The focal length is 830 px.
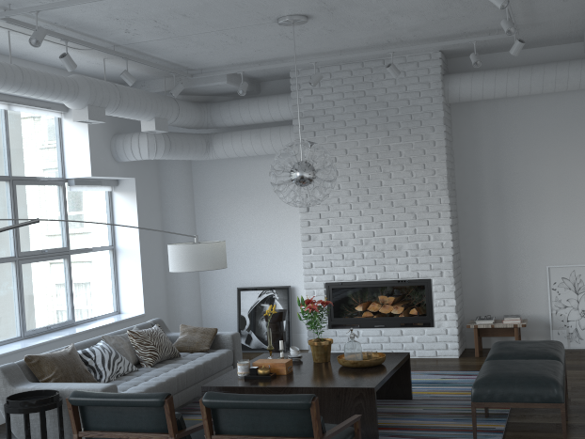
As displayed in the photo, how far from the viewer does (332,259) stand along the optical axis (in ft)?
30.1

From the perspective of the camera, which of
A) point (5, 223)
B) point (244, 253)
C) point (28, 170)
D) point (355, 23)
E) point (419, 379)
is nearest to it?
point (355, 23)

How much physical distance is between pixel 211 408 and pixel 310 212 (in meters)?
4.86

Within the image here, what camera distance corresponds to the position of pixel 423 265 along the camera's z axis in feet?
29.1

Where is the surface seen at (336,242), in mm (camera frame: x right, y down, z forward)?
(477, 247, 9148)

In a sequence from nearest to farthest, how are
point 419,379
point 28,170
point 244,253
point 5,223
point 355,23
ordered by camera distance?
point 355,23 → point 419,379 → point 244,253 → point 5,223 → point 28,170

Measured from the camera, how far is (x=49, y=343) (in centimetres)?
780

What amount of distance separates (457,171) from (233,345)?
3.29 metres

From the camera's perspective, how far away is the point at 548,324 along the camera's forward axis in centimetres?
906

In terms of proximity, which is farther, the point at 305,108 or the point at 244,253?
the point at 244,253

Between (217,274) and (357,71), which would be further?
(217,274)

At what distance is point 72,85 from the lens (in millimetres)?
7174

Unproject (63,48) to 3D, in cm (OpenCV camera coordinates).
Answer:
(-202, -151, 732)

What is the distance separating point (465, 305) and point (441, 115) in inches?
84.7

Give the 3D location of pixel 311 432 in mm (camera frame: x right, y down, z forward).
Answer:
(101, 1125, 4392)

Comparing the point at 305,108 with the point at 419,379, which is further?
the point at 305,108

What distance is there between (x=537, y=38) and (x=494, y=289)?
2.71 metres

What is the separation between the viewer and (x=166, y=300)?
33.3 ft

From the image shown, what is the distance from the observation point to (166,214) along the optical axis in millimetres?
10127

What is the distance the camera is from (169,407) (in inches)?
180

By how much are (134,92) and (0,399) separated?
3.47 meters

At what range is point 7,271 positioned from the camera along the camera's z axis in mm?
25811

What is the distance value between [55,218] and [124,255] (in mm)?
31700
